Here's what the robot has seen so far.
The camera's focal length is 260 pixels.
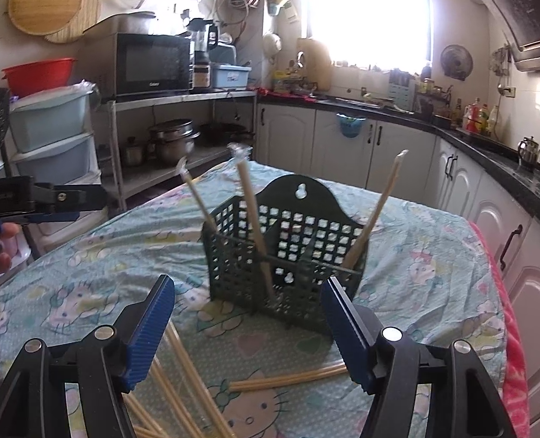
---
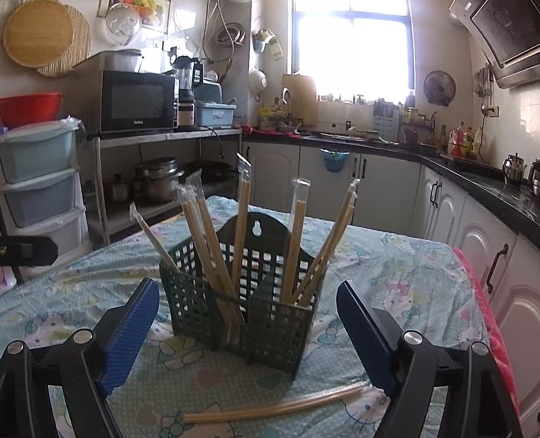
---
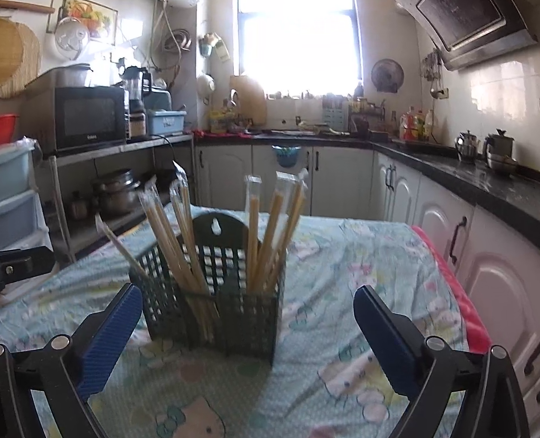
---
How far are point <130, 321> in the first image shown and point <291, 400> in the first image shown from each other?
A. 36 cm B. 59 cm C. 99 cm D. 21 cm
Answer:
D. 21 cm
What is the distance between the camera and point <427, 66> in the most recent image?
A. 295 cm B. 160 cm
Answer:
B. 160 cm
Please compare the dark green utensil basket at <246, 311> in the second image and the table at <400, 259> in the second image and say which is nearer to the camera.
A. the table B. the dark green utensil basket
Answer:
B. the dark green utensil basket
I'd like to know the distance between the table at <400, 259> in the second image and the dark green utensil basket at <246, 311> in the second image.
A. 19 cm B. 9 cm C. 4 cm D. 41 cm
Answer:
D. 41 cm
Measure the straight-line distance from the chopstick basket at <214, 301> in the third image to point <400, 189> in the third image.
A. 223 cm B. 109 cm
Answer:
B. 109 cm
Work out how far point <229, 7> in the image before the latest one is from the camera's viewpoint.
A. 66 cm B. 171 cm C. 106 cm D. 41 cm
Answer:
B. 171 cm
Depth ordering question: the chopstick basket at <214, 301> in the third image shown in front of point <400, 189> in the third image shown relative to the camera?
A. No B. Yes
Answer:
B. Yes
